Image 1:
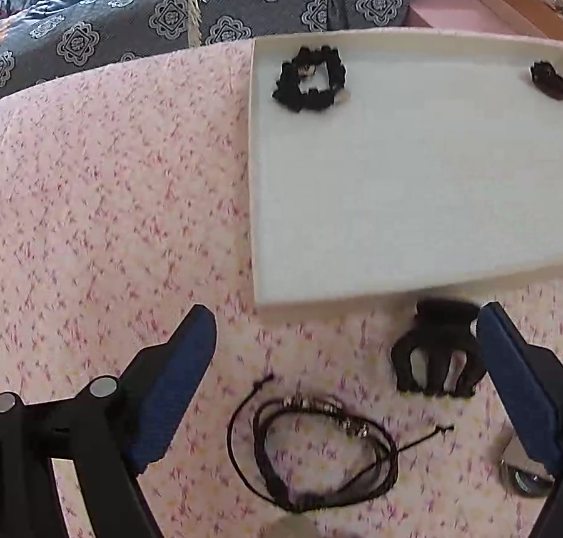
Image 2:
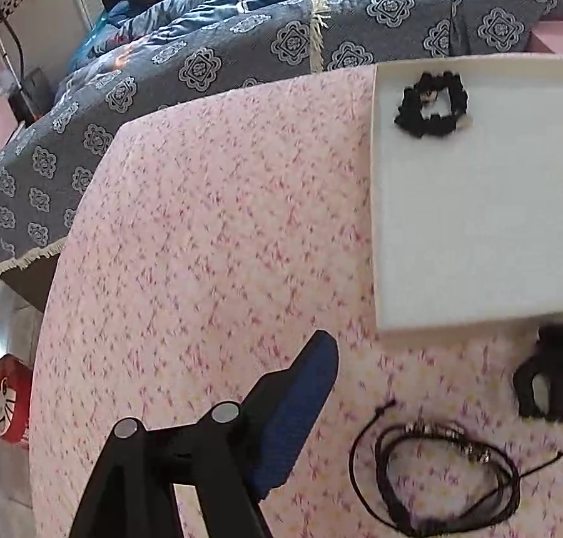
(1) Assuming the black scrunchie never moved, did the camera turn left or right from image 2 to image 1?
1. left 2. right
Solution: 2. right
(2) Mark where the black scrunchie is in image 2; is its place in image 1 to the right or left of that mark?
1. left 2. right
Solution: 1. left
